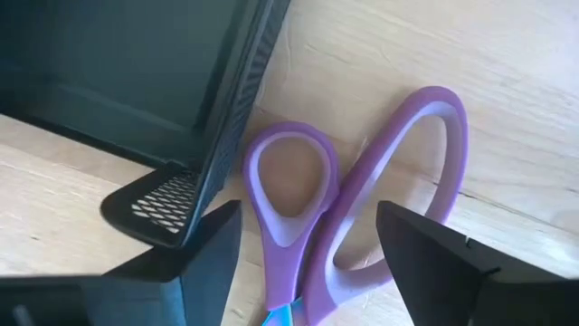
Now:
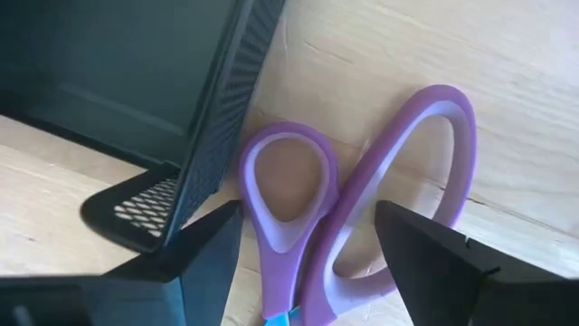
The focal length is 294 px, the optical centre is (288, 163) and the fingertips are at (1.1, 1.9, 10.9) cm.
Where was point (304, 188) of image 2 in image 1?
[305, 185]
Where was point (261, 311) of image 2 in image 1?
[264, 303]
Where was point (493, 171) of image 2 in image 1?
[483, 167]
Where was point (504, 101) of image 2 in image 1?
[493, 102]
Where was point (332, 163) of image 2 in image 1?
[333, 161]
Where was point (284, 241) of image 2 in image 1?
[287, 235]
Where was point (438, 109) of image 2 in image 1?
[432, 109]
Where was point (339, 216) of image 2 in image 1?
[340, 211]
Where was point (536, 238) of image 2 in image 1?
[522, 229]
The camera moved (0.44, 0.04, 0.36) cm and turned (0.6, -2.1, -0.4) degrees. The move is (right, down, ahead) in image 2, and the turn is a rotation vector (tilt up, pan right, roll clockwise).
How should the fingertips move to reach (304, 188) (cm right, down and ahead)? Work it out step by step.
Match in image 1: (305, 185)
Lens distortion: small
Corrected for the turn = (305, 185) rotated by (-0.6, 2.1, 0.4) degrees = (316, 188)
Parallax in x = 316 − 304 = 12 px
Pixels from centre = 316 − 288 = 28 px
Depth = (focal length × move right − pixels from centre × move ahead) ÷ parallax = (294 × 0.44 − 28 × 0.36) ÷ 12 = (129.36 − 10.08) ÷ 12 = 119.28 ÷ 12 = 9.9 cm
Right of the camera = (x − centre x) × depth ÷ focal length = (304 − 288) × 9.9 ÷ 294 = 0.5 cm
Down from the camera = (y − centre y) × depth ÷ focal length = (188 − 163) × 9.9 ÷ 294 = 0.8 cm
Offset = (right, down, depth) − fingertips = (0.5, 0.8, 9.9) − (1.1, 1.9, 10.9) = (-0.6, -1.1, -1.0) cm
Between the fingers? maybe
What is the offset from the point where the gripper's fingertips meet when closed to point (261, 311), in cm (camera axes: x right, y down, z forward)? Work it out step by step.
Match in image 1: (264, 303)
Lens distortion: small
Corrected for the turn = (264, 303) rotated by (-0.6, 2.1, 0.4) degrees = (274, 306)
Parallax in x = 274 − 261 = 13 px
Pixels from centre = 274 − 288 = -14 px
Depth = (focal length × move right − pixels from centre × move ahead) ÷ parallax = (294 × 0.44 − (-14) × 0.36) ÷ 13 = (129.36 − (-5.04)) ÷ 13 = 134.4 ÷ 13 = 10.3 cm
Right of the camera = (x − centre x) × depth ÷ focal length = (261 − 288) × 10.3 ÷ 294 = -0.9 cm
Down from the camera = (y − centre y) × depth ÷ focal length = (311 − 163) × 10.3 ÷ 294 = 5.2 cm
Offset = (right, down, depth) − fingertips = (-0.9, 5.2, 10.3) − (1.1, 1.9, 10.9) = (-2.0, 3.3, -0.6) cm
Between the fingers? no
